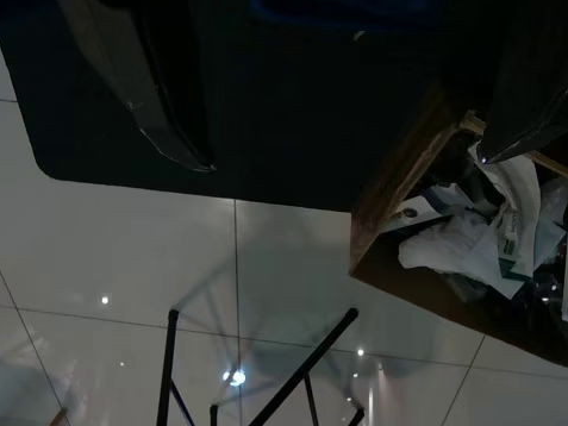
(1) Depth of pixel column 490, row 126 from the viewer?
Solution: About 11.1 centimetres.
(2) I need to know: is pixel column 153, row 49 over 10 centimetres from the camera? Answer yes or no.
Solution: No.
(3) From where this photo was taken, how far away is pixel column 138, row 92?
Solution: About 7.5 centimetres.
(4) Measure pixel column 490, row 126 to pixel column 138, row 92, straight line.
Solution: About 8.0 centimetres.
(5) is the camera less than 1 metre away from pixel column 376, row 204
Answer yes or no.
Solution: Yes.
